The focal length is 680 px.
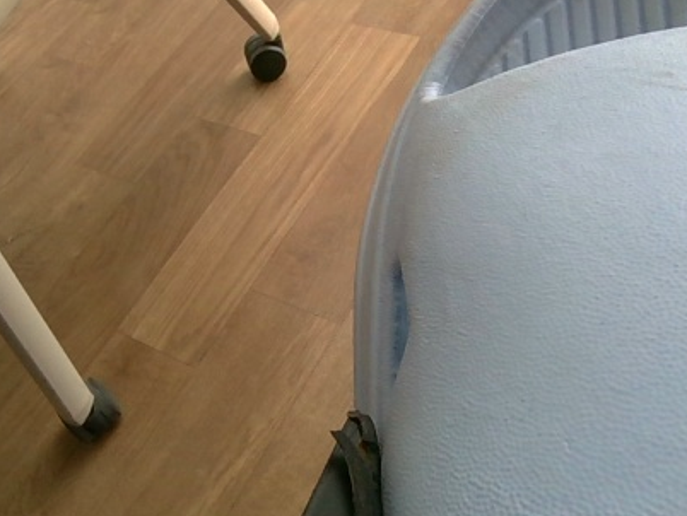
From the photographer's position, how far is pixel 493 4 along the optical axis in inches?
5.00

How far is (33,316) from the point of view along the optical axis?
1.709 feet

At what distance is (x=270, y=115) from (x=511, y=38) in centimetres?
71.4

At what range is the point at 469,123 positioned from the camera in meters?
0.10

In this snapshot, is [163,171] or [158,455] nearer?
[158,455]

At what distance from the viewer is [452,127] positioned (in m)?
0.10

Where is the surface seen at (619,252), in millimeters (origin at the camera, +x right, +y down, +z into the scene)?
(28, -1, 70)

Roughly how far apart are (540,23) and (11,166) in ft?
2.87

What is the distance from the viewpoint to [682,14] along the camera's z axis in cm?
12.9

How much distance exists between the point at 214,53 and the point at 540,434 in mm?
920

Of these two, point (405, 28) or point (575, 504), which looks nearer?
point (575, 504)

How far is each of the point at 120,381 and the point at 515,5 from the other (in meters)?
0.60

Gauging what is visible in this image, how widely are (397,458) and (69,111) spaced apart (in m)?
0.94

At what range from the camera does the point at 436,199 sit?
0.09 m

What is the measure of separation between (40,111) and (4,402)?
0.43 meters

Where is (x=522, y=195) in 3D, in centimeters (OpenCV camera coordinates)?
(2.1, -0.7, 8.0)

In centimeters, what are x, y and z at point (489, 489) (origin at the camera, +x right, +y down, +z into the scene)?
(1.3, 2.1, 6.2)

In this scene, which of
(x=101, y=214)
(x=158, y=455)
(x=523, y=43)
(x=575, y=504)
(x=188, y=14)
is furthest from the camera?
(x=188, y=14)

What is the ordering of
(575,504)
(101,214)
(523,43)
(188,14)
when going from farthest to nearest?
1. (188,14)
2. (101,214)
3. (523,43)
4. (575,504)

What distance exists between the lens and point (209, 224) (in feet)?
2.44

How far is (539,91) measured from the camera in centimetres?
9.4

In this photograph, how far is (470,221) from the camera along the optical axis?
83 mm
